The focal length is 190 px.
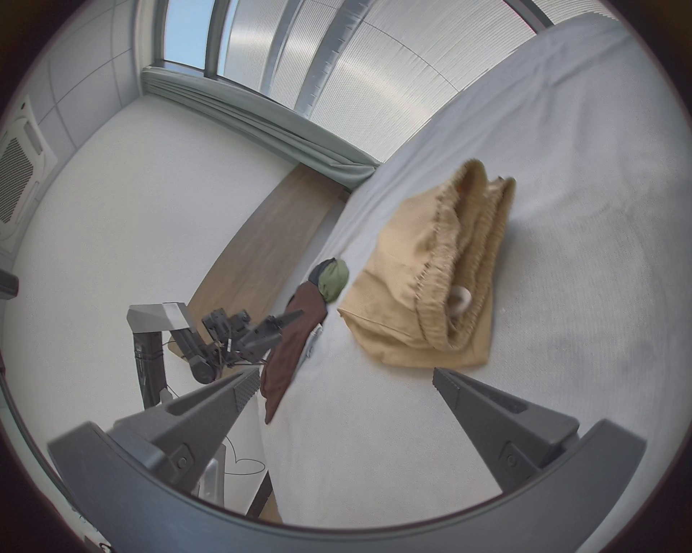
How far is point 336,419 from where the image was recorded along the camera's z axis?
0.726ft

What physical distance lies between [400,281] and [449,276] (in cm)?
4.9

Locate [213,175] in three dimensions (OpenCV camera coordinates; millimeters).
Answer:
(-885, -680, 999)

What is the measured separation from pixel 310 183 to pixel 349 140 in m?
0.402

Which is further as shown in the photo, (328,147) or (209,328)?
(328,147)

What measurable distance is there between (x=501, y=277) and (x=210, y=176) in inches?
59.13

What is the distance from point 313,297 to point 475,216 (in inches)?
18.60

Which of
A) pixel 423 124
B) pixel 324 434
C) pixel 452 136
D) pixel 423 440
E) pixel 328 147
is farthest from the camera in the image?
pixel 328 147

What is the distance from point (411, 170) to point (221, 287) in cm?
100.5

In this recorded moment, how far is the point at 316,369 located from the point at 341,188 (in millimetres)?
1319

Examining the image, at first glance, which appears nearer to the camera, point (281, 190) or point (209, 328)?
point (209, 328)

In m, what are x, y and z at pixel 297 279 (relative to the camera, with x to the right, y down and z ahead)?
(-0.272, 0.016, 1.066)

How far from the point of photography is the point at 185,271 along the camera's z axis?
829mm

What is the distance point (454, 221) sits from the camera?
0.137 m

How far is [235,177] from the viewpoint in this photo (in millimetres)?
1064

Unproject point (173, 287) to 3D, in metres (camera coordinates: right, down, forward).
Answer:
(-0.919, 0.054, 0.783)

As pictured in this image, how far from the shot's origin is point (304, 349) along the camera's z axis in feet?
1.459

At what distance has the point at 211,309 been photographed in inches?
32.54

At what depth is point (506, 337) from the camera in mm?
108

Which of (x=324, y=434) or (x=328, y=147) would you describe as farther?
(x=328, y=147)

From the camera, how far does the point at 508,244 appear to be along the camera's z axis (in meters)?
0.140

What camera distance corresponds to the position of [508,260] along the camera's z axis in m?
0.134

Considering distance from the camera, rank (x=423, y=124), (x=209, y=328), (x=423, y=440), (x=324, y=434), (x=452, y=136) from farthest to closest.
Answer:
(x=423, y=124)
(x=452, y=136)
(x=209, y=328)
(x=324, y=434)
(x=423, y=440)
